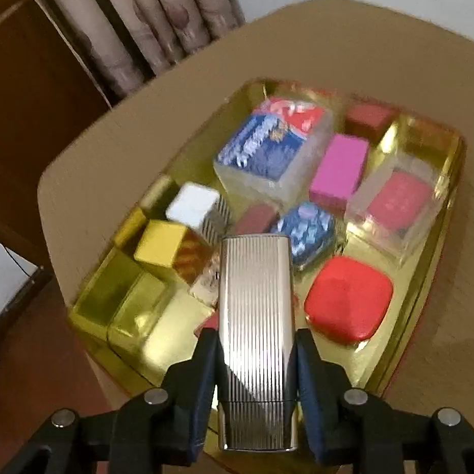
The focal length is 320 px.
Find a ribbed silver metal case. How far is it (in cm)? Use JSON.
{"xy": [255, 308], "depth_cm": 11.0}
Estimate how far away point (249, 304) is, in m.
0.110
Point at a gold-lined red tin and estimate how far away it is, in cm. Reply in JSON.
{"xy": [423, 237], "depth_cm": 17.3}
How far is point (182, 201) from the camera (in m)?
0.197
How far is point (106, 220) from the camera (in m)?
0.262
